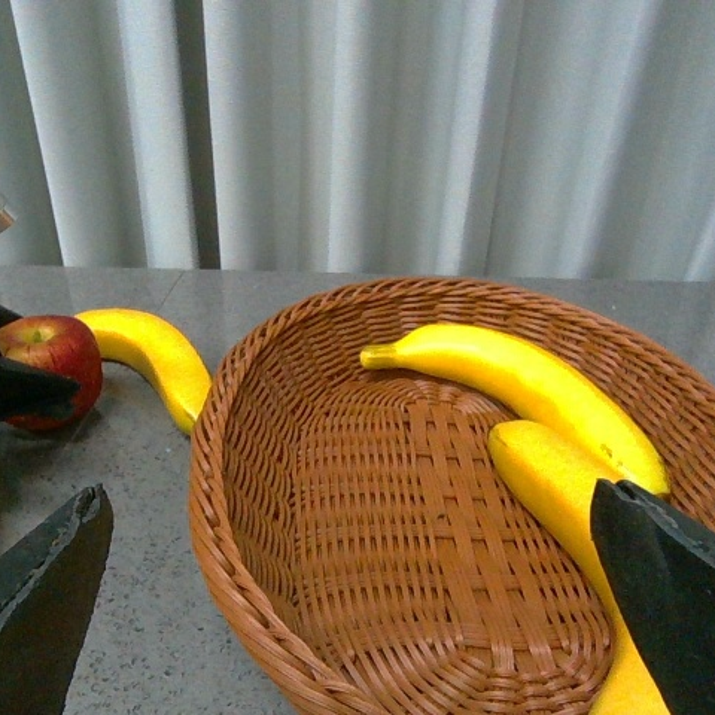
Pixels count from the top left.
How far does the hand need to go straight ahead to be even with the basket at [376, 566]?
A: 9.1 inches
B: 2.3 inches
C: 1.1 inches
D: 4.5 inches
D: 4.5 inches
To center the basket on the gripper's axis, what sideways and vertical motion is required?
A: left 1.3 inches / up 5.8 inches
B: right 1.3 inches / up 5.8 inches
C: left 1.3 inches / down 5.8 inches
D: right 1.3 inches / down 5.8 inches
D: right 1.3 inches / down 5.8 inches
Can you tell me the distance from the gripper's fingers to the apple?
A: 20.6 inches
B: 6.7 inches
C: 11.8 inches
C: 11.8 inches
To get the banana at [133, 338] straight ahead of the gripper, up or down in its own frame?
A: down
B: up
A: down
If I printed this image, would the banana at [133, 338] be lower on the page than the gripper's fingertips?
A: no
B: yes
A: no
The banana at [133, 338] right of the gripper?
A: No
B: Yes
A: No
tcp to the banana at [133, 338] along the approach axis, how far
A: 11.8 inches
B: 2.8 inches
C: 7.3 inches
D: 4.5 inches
A: 11.8 inches
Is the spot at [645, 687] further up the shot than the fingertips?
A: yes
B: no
B: no
